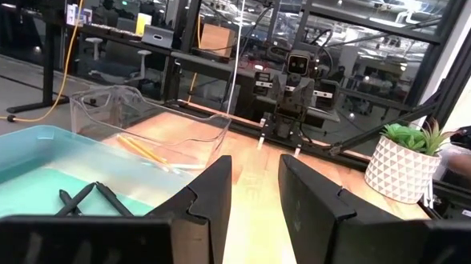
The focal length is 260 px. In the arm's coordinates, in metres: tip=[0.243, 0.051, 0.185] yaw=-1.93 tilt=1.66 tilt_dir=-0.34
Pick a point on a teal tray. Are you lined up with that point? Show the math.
Teal tray: at (39, 160)
Going straight down, the gripper lands: below the image
Gap right in the image ≈ -0.263 m
Gap up in the image ≈ 0.254 m
Image right, in the arm's axes = (cos(yaw), sin(yaw)) = (cos(-1.93), sin(-1.93)) = (-0.352, -0.936)
Image up, in the arm's axes = (-sin(yaw), cos(yaw)) = (0.936, -0.352)
Move = gap right * image right + gap up * image up = -0.263 * (-0.352, -0.936) + 0.254 * (0.936, -0.352) = (0.330, 0.157) m
Goal = tip + move = (0.243, 0.051) + (0.330, 0.157) = (0.573, 0.208) m
Distance to move = sqrt(0.330^2 + 0.157^2) = 0.365 m
Lined up (within 0.02 m)? 0.365 >= 0.02, so no
